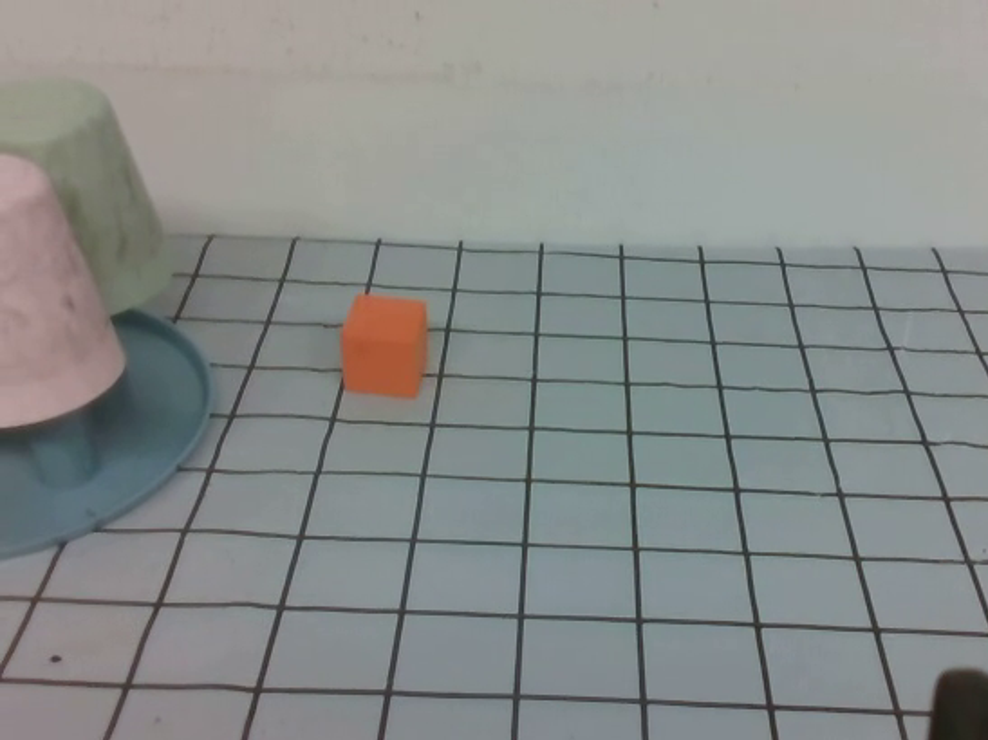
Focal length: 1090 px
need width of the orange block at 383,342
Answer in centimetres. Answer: 4.4 cm
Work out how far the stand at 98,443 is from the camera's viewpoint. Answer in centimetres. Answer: 50.8 cm
